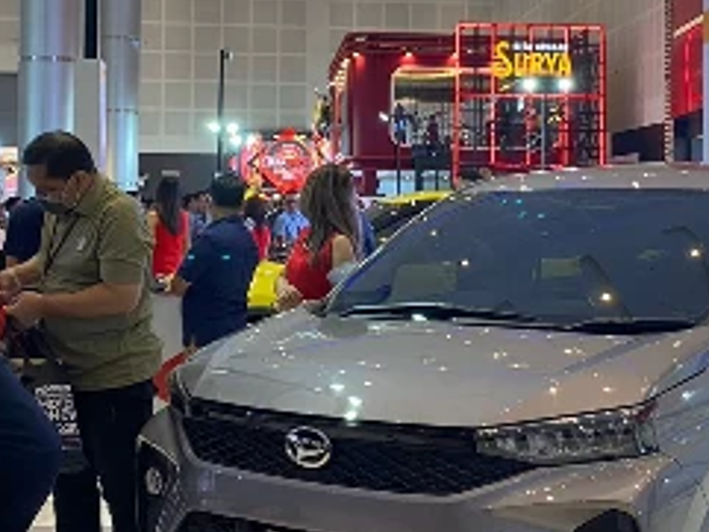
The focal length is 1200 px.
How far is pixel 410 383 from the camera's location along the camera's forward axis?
9.41ft

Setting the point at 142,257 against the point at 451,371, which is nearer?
the point at 451,371

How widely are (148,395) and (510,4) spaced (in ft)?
91.3

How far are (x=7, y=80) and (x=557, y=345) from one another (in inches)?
1193

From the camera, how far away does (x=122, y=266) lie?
12.4ft

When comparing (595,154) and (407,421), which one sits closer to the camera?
(407,421)

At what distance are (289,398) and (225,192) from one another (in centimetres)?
269

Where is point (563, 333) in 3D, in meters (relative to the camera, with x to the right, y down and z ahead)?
(0.55, 0.18, 3.15)

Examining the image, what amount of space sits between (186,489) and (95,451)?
0.91 m

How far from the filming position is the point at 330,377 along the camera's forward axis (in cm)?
298

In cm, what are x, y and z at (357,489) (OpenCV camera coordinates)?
(1, 52, 277)

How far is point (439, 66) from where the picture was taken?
20.4 m

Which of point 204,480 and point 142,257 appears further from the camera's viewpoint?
point 142,257

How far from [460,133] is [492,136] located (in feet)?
1.74

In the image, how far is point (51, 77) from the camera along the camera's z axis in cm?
1698

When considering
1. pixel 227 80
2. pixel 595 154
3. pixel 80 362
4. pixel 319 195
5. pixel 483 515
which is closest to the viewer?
pixel 483 515

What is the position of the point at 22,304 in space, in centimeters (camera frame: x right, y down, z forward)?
(-103, 12, 374)

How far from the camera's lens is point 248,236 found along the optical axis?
17.9ft

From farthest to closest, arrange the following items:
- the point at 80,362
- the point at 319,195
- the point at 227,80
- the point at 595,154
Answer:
1. the point at 227,80
2. the point at 595,154
3. the point at 319,195
4. the point at 80,362

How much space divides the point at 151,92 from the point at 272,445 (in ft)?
97.6

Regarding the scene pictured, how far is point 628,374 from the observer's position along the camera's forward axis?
2.80 metres

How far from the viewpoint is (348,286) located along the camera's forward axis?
12.7 ft

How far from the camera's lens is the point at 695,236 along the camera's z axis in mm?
3504
